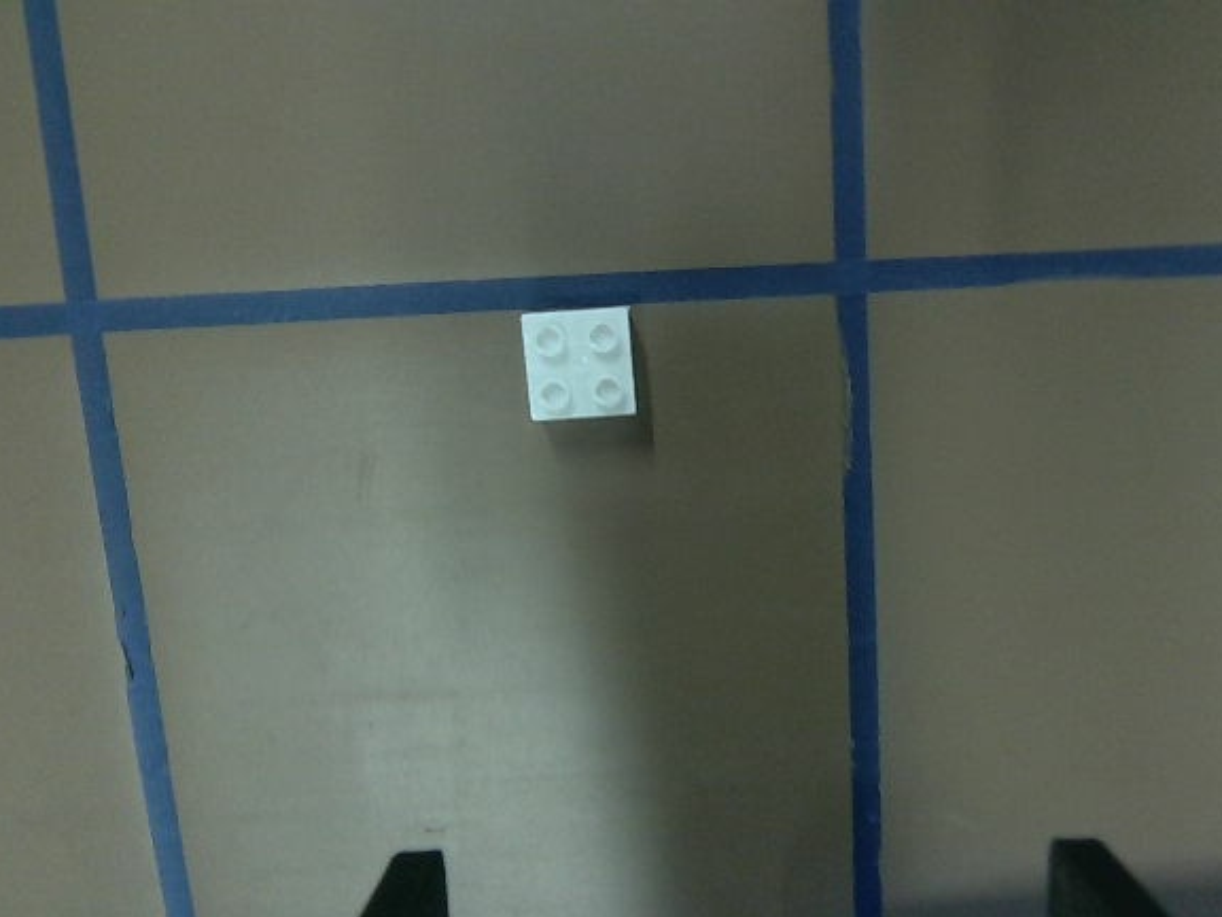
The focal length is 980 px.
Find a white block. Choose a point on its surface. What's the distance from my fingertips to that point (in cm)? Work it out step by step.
Where the fingertips would meet: at (739, 866), depth: about 16.0 cm
White block: at (580, 359), depth: about 29.4 cm
Forward = object depth - fingertip depth = 29.4 - 16.0 = 13.4 cm
Right of the fingertips: about -3.7 cm
Down from the fingertips: about -10.3 cm
Distance = sqrt(forward^2 + right^2 + down^2) = sqrt(13.4^2 + (-3.7)^2 + (-10.3)^2) = 17.3 cm
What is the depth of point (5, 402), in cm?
31.2
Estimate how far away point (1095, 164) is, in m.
0.30
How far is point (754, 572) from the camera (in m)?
0.33
